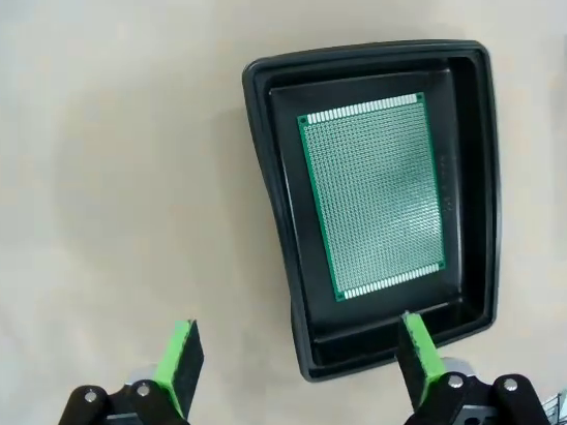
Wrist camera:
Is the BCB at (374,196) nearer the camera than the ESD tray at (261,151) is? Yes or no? no
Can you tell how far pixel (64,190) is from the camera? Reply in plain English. Looks like 19.9 centimeters.
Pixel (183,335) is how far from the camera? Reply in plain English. 12.8 centimeters or so.
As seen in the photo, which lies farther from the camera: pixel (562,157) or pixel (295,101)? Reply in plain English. That would be pixel (562,157).
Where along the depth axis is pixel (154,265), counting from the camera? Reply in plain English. Somewhere near 21.8 centimeters.
